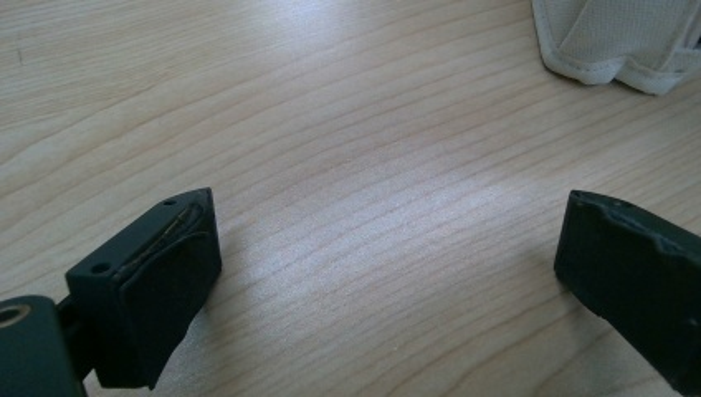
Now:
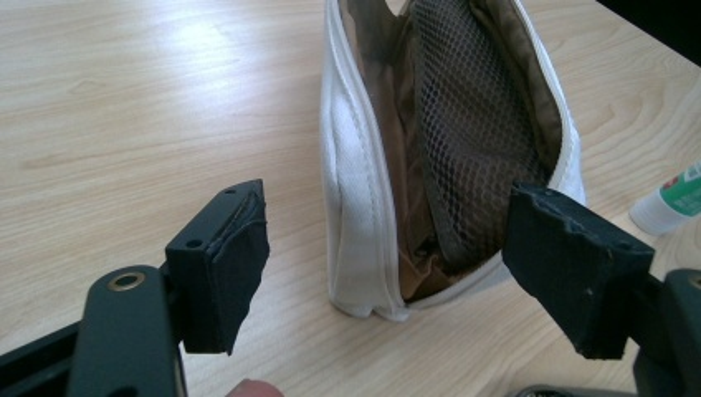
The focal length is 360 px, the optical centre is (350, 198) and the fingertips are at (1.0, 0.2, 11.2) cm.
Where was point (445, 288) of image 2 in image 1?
out of view
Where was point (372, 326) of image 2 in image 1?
[614, 101]
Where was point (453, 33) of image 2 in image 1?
out of view
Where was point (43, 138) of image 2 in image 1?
out of view
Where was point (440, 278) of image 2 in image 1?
out of view
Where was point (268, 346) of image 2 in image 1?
[465, 114]
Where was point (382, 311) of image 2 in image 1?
[639, 70]
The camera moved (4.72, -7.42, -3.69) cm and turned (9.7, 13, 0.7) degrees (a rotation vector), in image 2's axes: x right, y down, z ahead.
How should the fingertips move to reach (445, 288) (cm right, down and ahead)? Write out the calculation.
In image 1: out of view, so can't triangulate
Depth ≈ 14.4 cm
Right of the camera = (x - centre x) * depth / focal length = (445 - 350) * 14.4 / 360 = 3.8 cm
Down from the camera = (y - centre y) * depth / focal length = (288 - 198) * 14.4 / 360 = 3.6 cm
Offset = (right, down, depth) - fingertips = (3.8, 3.6, 14.4) - (1.0, 0.2, 11.2) = (2.8, 3.4, 3.2) cm
Would closing now pinch that exact spot? no
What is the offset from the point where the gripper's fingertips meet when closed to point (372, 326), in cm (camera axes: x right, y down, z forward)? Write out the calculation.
In image 1: (614, 101)
Lens distortion: small
With the camera's turn undone = (614, 101) rotated by (-9.7, -13, -0.7) degrees = (499, 170)
Parallax in y = 170 - 326 = -156 px
Pixels from centre = 170 - 198 = -28 px
Depth = (focal length * move down - pixels from centre * move ahead) / parallax = (360 * (-7.42) - (-28) * (-3.69)) / (-156) = (-2671.2 - 103.32) / (-156) = -2774.52 / (-156) = 17.8 cm
Right of the camera = (x - centre x) * depth / focal length = (372 - 350) * 17.8 / 360 = 1.1 cm
Down from the camera = (y - centre y) * depth / focal length = (326 - 198) * 17.8 / 360 = 6.3 cm
Offset = (right, down, depth) - fingertips = (1.1, 6.3, 17.8) - (1.0, 0.2, 11.2) = (0.1, 6.1, 6.6) cm
Would closing now pinch that exact spot? no
